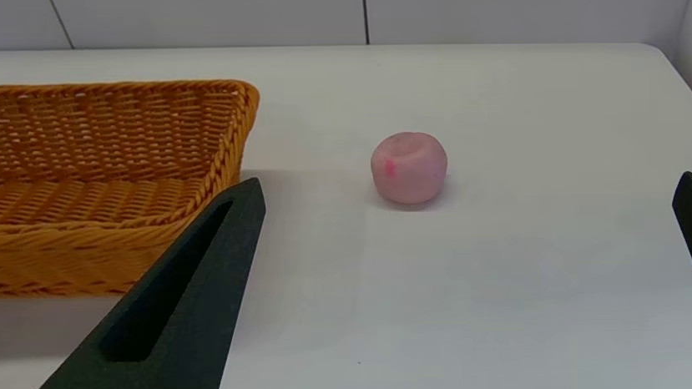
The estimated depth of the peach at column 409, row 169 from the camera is 40 centimetres.
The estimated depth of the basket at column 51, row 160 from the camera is 49 centimetres.
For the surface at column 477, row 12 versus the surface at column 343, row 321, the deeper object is the surface at column 477, row 12.
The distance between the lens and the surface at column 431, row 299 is 35 centimetres.
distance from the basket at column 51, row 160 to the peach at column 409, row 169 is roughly 31 centimetres
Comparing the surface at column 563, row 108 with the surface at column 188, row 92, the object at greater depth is the surface at column 563, row 108.
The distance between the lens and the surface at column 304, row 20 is 70 centimetres.
